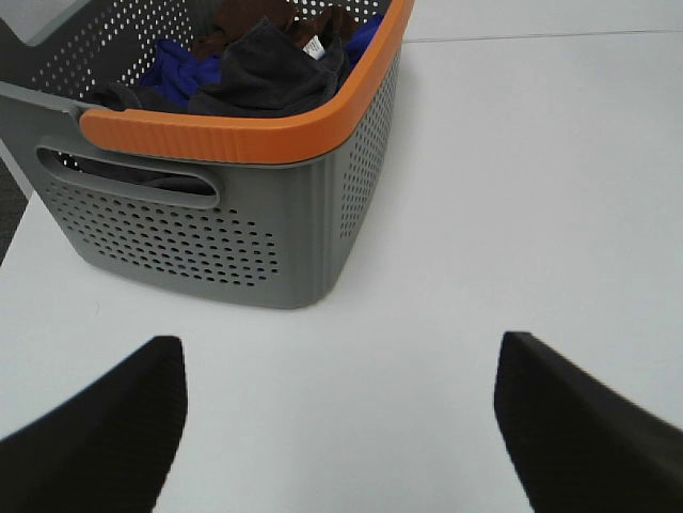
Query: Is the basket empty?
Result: No, it has fabric items inside.
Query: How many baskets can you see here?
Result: There is one basket.
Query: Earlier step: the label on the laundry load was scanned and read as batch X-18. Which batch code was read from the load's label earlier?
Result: X-18
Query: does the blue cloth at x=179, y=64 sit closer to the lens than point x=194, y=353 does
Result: No
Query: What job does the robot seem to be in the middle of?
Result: Handling laundry from a basket
